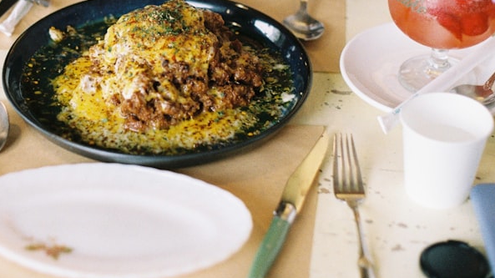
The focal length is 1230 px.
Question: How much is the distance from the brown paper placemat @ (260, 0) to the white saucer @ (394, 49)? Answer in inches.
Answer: 6.5

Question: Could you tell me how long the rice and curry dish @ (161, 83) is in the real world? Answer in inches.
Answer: 9.3

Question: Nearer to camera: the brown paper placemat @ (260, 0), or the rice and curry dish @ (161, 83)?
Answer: rice and curry dish

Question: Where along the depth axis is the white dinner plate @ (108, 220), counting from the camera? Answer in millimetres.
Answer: 973

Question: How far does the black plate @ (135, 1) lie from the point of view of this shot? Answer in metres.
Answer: 1.238

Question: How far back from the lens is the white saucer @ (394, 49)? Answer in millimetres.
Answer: 1173

